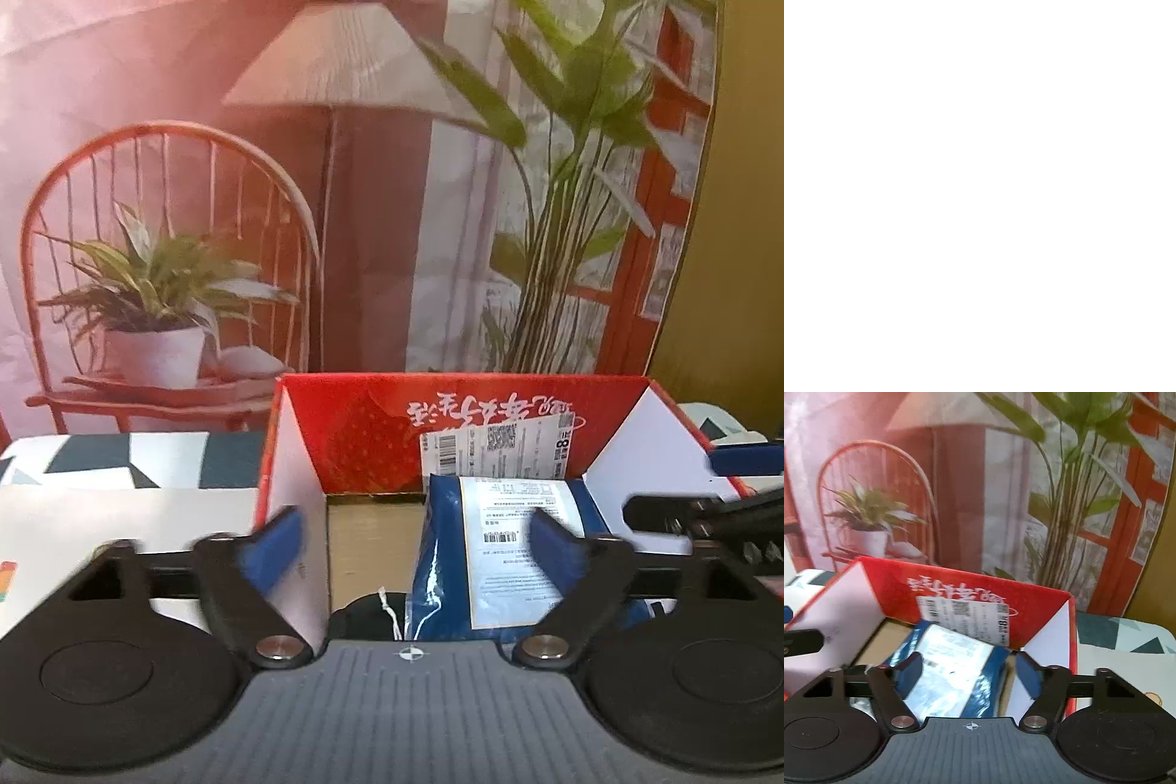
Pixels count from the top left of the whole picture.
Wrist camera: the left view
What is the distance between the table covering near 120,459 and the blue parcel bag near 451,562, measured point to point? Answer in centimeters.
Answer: 34.8
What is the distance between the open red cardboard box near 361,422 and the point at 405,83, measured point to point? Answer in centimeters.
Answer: 35.7
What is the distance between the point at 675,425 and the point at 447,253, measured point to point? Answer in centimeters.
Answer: 32.9
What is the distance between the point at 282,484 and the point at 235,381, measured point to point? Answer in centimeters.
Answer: 35.3
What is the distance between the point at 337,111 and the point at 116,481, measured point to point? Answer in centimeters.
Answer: 43.5
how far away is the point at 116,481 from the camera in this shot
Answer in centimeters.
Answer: 37.9
